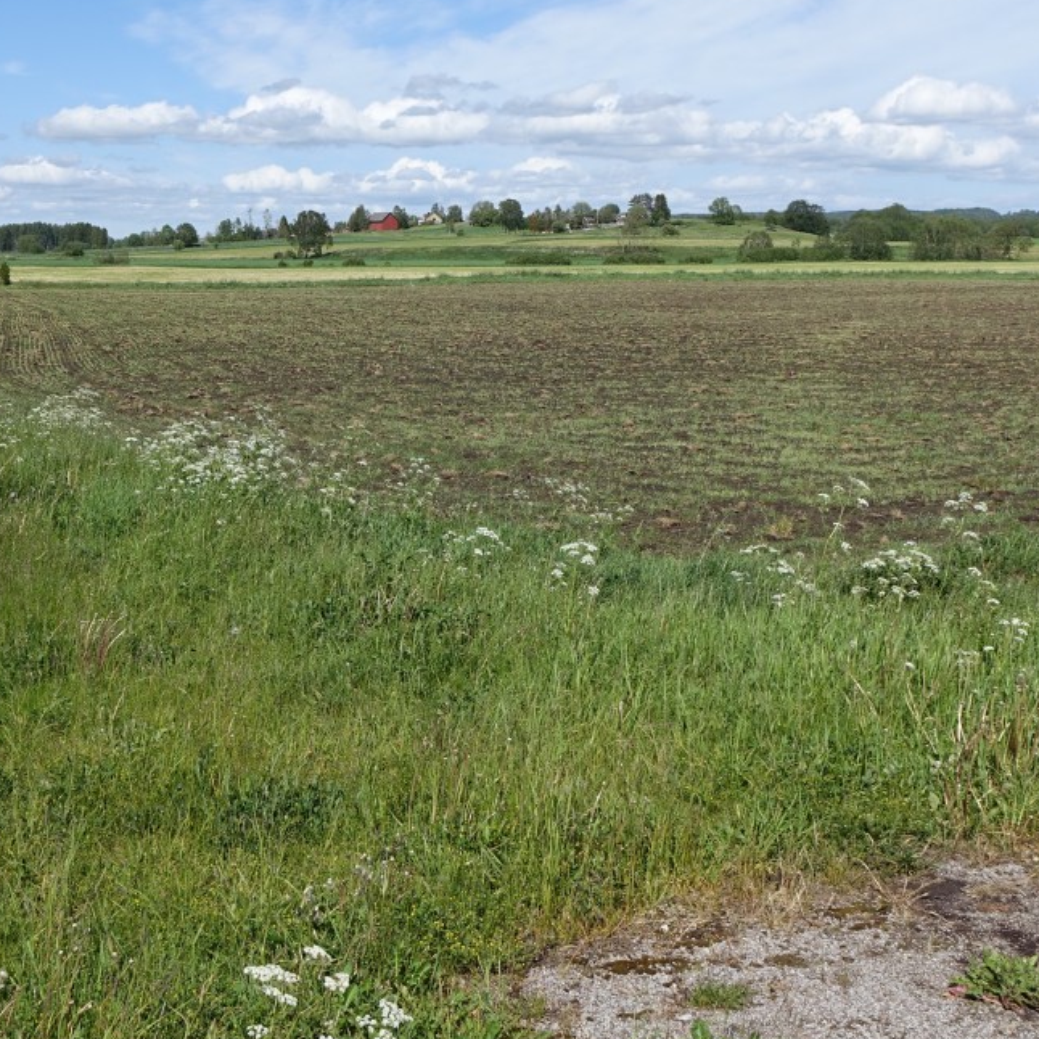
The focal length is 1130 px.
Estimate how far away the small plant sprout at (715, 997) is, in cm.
355.9
